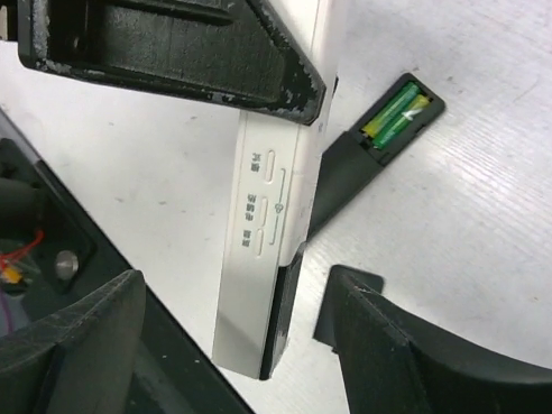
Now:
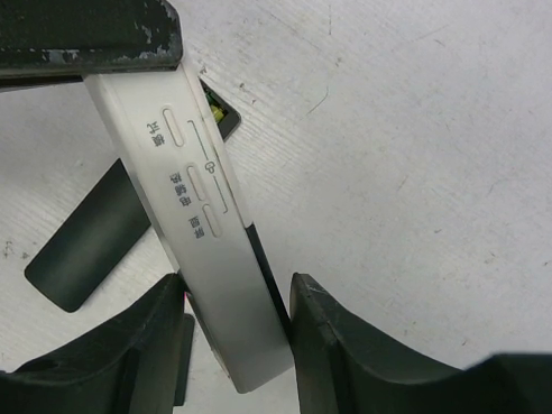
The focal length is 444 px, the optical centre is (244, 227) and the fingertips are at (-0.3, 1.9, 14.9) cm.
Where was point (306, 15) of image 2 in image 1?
[521, 11]
